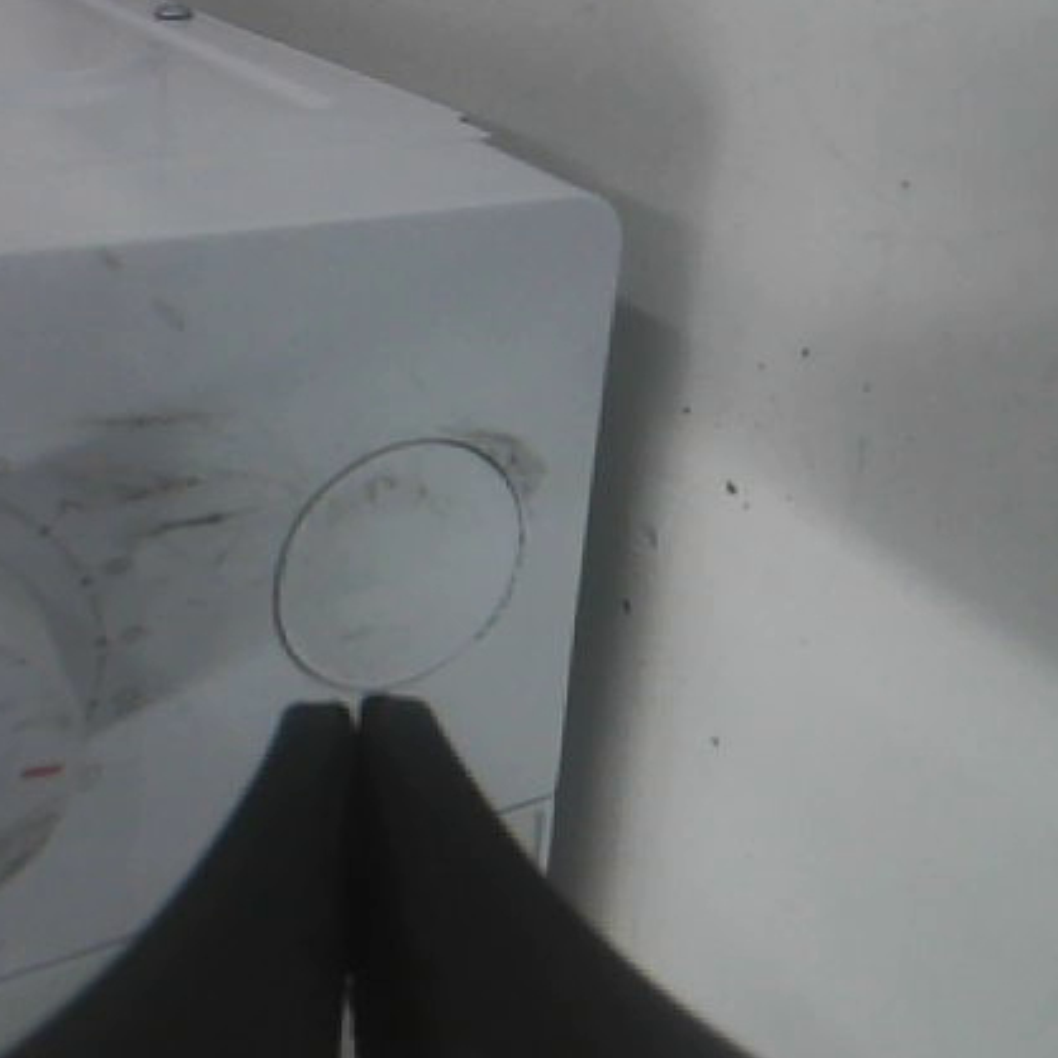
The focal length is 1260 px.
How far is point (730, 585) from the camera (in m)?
0.17
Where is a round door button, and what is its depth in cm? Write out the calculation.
Position in the image: (401, 560)
Endpoints: (283, 648), (512, 481)
Apparent size = √((512 − 283)² + (648 − 481)²) = 283 px
Real size ≈ 3.6 cm
Depth = focal length × real size ÷ apparent size = 1260 × 3.6 ÷ 283 = 16.0 cm
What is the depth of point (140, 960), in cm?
7.5
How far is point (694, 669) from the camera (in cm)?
18.3
